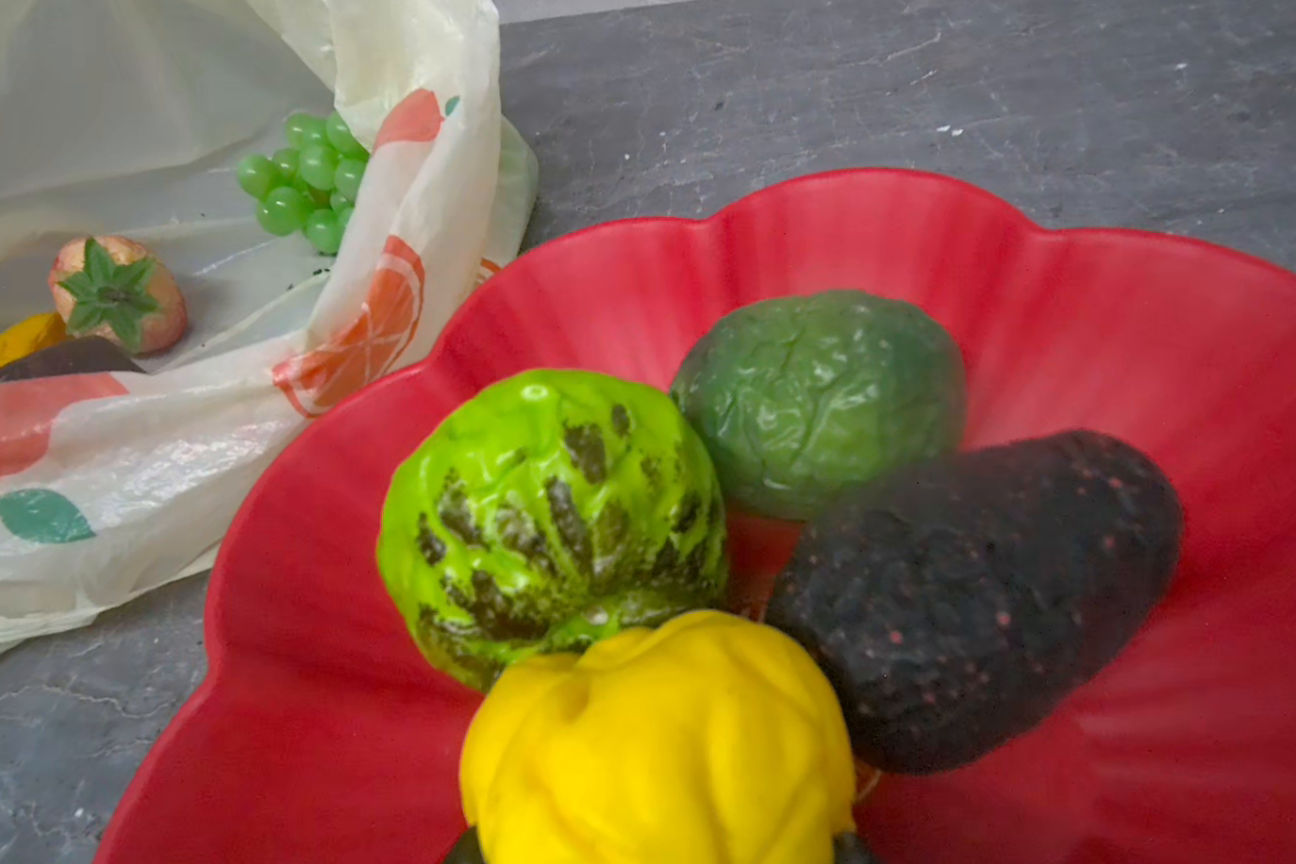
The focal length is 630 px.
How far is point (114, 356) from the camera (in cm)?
25.3
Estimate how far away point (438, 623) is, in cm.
11.4
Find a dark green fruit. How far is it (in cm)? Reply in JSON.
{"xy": [981, 577], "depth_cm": 10.4}
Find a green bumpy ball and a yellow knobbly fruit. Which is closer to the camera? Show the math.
Green bumpy ball: at (553, 514), depth ≈ 10.8 cm
Yellow knobbly fruit: at (654, 758), depth ≈ 7.6 cm
Depths: 7.6 < 10.8
Closer: yellow knobbly fruit
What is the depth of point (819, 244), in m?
0.19
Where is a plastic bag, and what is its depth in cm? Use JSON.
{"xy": [57, 102], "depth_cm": 26.9}
